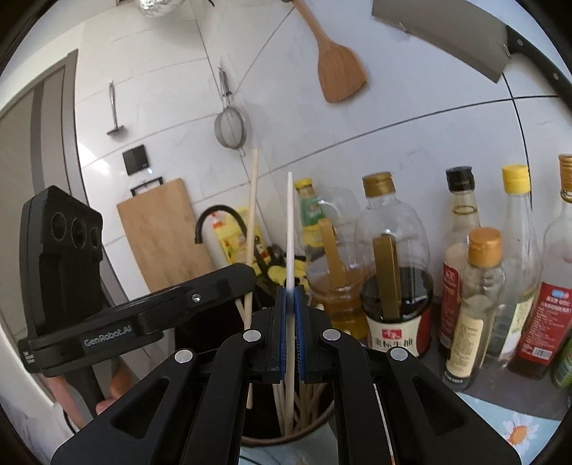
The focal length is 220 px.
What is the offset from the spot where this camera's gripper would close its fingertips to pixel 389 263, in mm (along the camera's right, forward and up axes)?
(102, 71, 11)

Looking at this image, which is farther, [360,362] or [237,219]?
[237,219]

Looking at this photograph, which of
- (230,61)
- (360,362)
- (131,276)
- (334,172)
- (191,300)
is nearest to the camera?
(360,362)

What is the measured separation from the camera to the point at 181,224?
68.5 centimetres

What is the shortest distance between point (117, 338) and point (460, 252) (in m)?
0.277

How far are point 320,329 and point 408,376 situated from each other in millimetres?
43

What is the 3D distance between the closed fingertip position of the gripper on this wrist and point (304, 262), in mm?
485

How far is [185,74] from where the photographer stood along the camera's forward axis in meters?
0.631

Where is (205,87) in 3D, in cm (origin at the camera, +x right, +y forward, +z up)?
(-31.4, 67.9, 59.6)

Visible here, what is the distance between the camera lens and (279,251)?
30.27 inches

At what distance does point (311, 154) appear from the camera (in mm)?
435

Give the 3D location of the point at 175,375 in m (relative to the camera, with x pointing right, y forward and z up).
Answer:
(-0.036, 0.056, -0.046)

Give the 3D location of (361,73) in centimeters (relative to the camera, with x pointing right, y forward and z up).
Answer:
(10.8, 23.5, 23.5)

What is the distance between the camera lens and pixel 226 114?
2.004ft

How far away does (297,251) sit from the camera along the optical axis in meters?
0.679

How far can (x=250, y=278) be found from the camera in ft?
0.443

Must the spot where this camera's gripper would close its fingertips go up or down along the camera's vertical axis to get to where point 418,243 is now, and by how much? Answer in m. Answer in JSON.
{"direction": "up", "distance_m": 0.030}

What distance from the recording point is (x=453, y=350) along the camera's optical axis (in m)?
0.163

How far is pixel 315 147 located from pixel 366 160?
5.09 inches

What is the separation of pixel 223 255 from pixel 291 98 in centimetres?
57.0

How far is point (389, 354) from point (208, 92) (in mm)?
937

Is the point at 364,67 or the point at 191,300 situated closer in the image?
the point at 191,300

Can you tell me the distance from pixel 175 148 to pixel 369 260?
2.398 feet

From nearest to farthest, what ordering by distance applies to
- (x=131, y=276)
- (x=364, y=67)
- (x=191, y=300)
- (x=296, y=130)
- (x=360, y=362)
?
(x=360, y=362)
(x=191, y=300)
(x=364, y=67)
(x=296, y=130)
(x=131, y=276)

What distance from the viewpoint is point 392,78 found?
0.209m

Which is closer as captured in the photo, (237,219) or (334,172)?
(334,172)

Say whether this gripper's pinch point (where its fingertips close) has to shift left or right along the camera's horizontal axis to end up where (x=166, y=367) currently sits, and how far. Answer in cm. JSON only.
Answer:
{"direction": "left", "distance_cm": 4.2}
